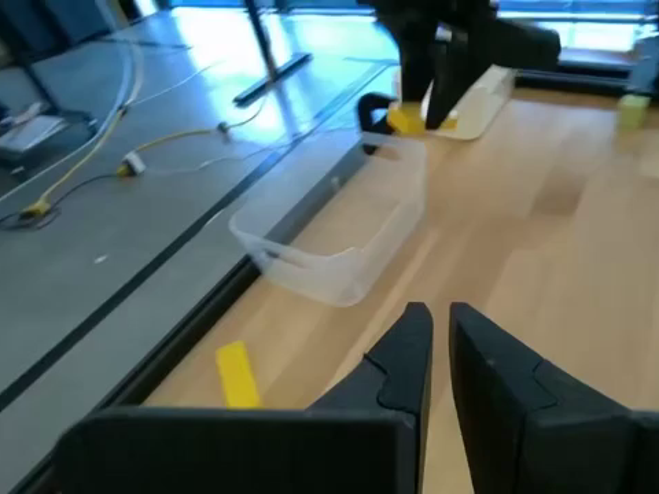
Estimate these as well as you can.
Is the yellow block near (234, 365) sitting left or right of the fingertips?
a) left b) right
a) left
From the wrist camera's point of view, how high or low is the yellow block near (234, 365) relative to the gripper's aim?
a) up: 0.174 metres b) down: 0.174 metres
b) down: 0.174 metres
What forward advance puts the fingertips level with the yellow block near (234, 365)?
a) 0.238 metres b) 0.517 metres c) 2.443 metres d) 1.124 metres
a) 0.238 metres
